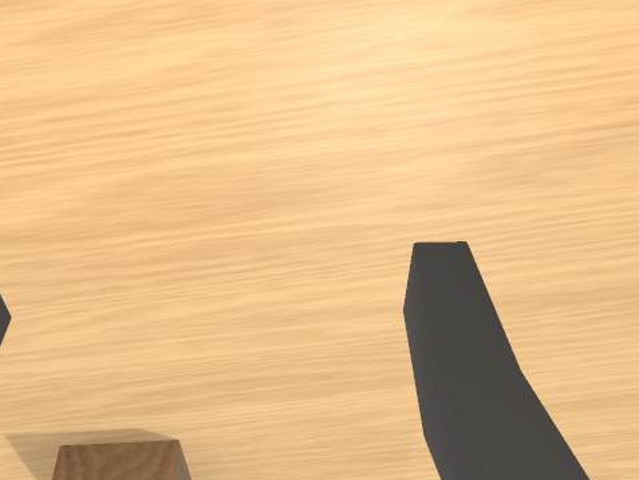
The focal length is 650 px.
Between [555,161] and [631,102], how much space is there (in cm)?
2.2

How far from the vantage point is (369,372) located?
0.231 metres

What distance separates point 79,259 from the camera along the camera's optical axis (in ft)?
0.589

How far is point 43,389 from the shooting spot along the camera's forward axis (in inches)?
8.93

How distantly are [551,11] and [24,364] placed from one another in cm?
18.9

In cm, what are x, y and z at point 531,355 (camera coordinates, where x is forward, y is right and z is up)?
(22.9, 7.4, -4.0)

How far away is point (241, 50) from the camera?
0.135m

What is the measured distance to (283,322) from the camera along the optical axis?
206 mm

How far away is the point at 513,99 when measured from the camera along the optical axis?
0.149 meters

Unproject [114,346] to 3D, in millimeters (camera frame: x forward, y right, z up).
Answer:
(211, -67, -35)

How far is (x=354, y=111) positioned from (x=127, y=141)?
0.176ft

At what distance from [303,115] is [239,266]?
0.181ft

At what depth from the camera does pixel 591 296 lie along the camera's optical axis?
0.206 m

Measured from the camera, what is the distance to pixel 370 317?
0.207 meters

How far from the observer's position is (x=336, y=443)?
10.59 inches

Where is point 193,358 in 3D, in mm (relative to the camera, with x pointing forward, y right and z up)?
(218, -42, -40)
